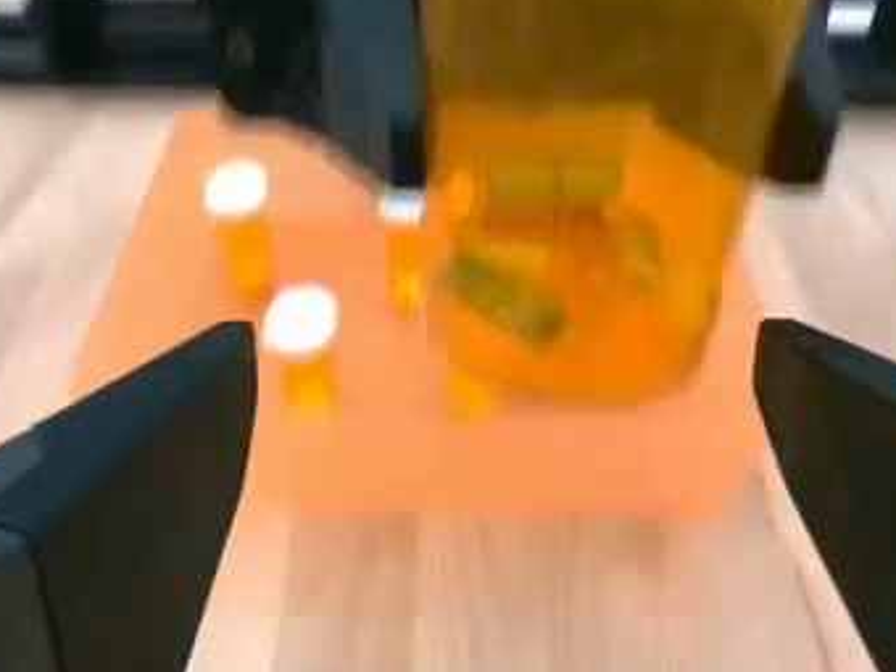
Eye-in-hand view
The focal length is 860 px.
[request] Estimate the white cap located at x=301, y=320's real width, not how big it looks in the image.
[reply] approx. 2.6 cm
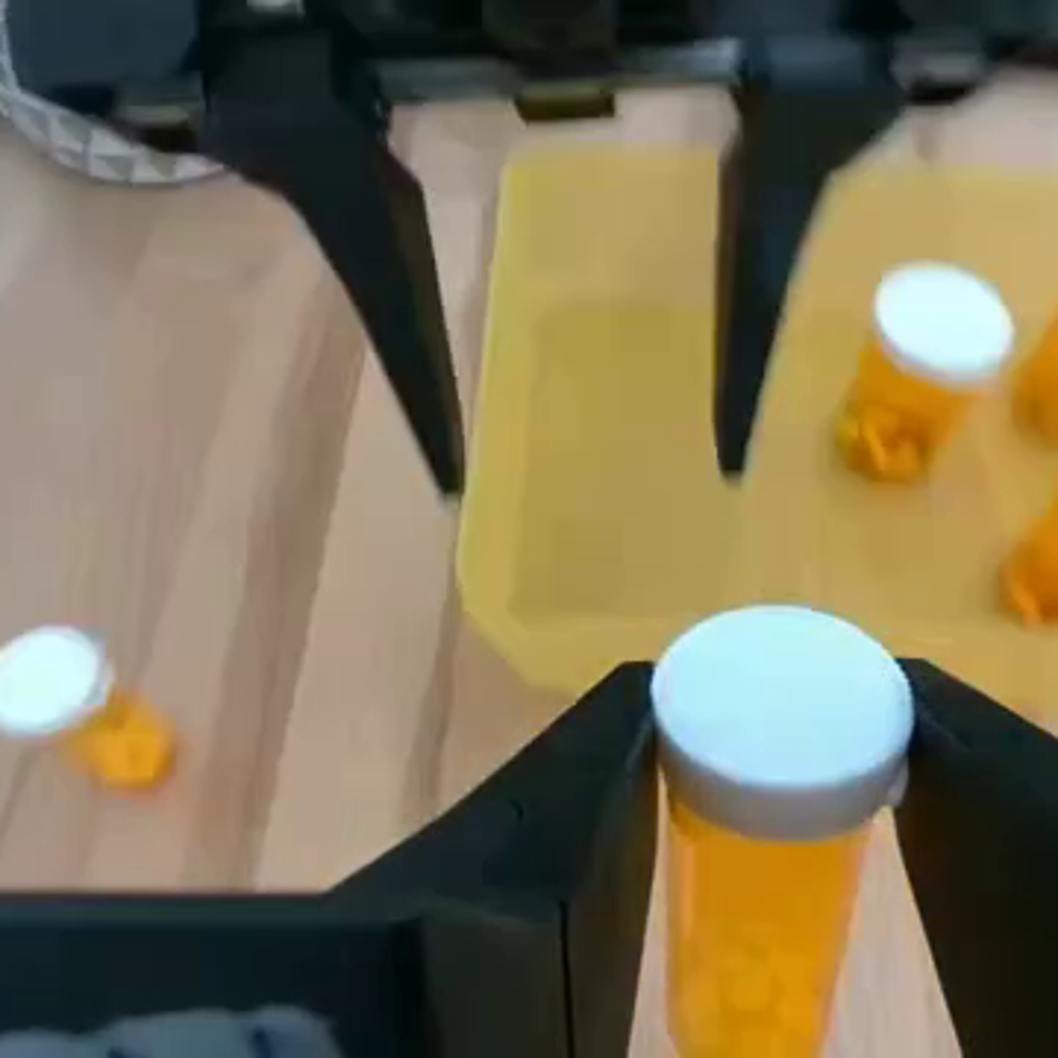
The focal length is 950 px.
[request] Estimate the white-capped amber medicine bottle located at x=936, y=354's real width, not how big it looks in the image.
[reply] approx. 3.9 cm
